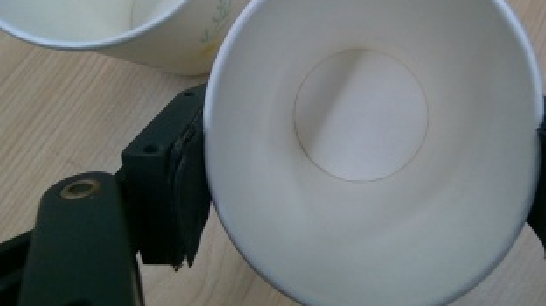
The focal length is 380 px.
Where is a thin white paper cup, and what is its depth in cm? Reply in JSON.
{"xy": [373, 128], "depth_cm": 14.3}
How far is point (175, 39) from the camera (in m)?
0.105
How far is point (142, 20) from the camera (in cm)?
17.1
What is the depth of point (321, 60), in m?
0.140
